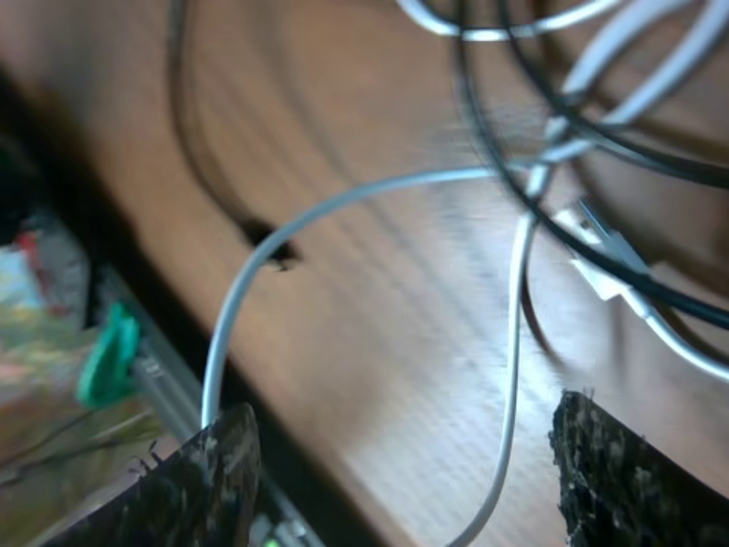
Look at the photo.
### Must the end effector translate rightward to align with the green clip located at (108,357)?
no

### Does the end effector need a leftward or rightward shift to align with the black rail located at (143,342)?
Left!

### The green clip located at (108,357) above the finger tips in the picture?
Yes.

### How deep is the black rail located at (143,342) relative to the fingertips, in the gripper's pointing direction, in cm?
15.9 centimeters.

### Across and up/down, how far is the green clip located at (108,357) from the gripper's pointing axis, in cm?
Move 16.6 centimeters left and 9.0 centimeters down.

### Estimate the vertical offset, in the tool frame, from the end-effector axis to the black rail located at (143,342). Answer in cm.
It's 7.8 centimeters down in the gripper's frame.

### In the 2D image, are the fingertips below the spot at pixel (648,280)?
Yes.

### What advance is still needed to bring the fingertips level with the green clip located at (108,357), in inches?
6.3 inches ahead.

